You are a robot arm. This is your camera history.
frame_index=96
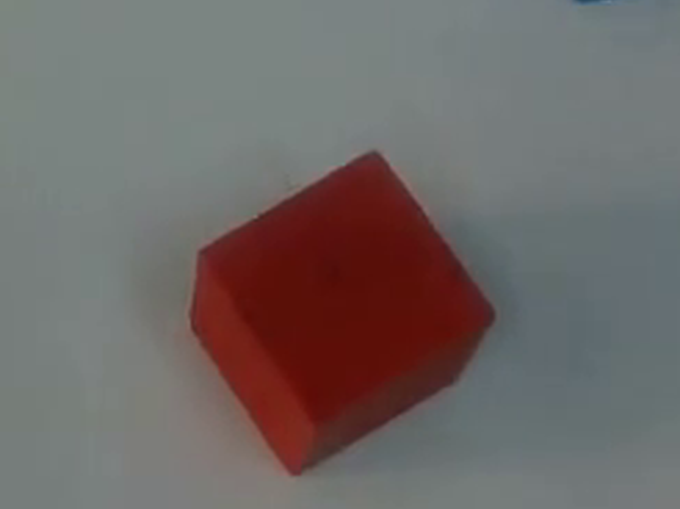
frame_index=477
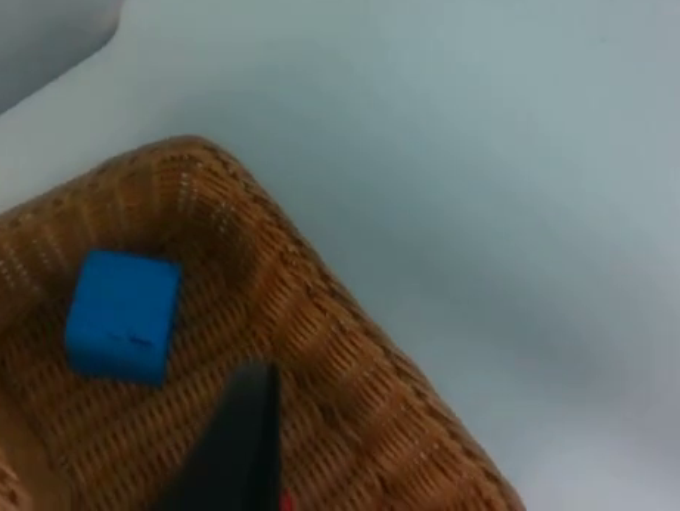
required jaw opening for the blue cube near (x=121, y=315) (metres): 0.052
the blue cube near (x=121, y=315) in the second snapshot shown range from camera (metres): 0.452
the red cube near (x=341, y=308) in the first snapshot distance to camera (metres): 0.383
